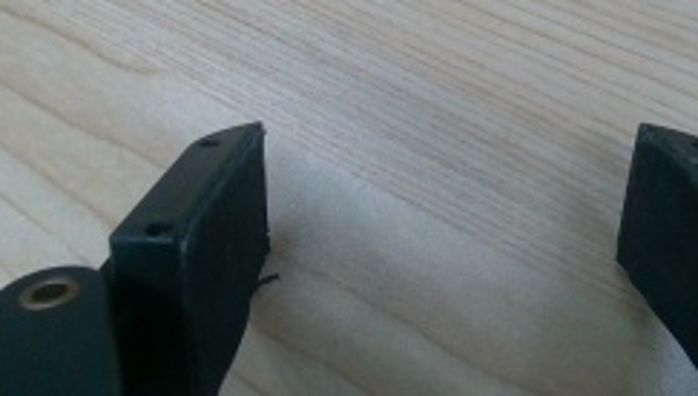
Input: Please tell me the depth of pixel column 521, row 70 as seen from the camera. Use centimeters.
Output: approximately 12.1 cm
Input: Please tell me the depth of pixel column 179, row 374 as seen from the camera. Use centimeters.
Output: approximately 7.2 cm
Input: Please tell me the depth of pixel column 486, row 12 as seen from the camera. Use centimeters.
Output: approximately 12.7 cm
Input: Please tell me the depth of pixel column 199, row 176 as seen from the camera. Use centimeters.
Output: approximately 7.9 cm
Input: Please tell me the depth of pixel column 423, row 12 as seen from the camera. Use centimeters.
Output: approximately 12.8 cm
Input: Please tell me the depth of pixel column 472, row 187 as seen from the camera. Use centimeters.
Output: approximately 11.1 cm
